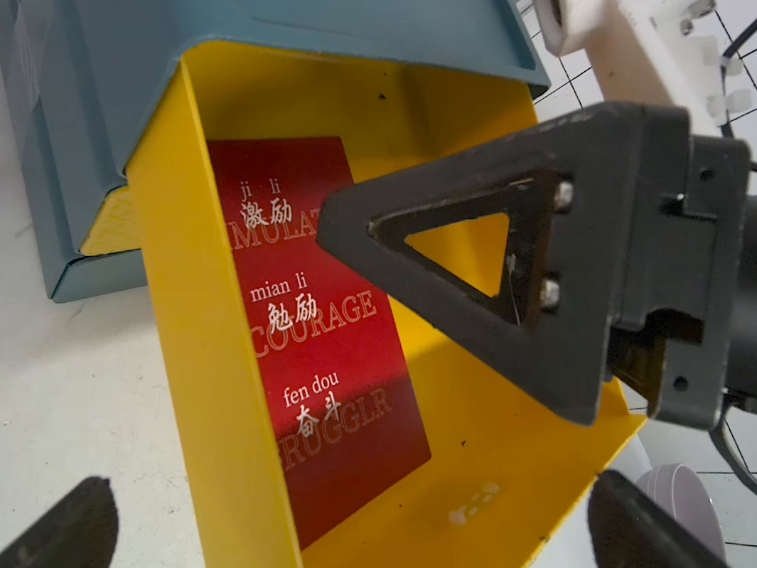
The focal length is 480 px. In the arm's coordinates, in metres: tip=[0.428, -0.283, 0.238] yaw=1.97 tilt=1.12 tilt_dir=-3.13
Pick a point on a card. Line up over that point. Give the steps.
Card: at (323, 330)
Where the gripper would land: (276, 492)
Gap right in the image ≈ 0.042 m
Gap up in the image ≈ 0.054 m
Image right, in the arm's axes = (cos(yaw), sin(yaw)) = (cos(1.97), sin(1.97)) = (-0.389, 0.921)
Image up, in the arm's axes = (-sin(yaw), cos(yaw)) = (-0.921, -0.389)
Move = gap right · image right + gap up · image up = 0.042 · (-0.389, 0.921) + 0.054 · (-0.921, -0.389) = (-0.066, 0.018) m
New position = tip + move = (0.428, -0.283) + (-0.066, 0.018) = (0.362, -0.265) m
Length of the move = √((-0.066)² + 0.018²) = 0.068 m
Lined up already (within 0.02 m)? 0.068 ≥ 0.02, so no
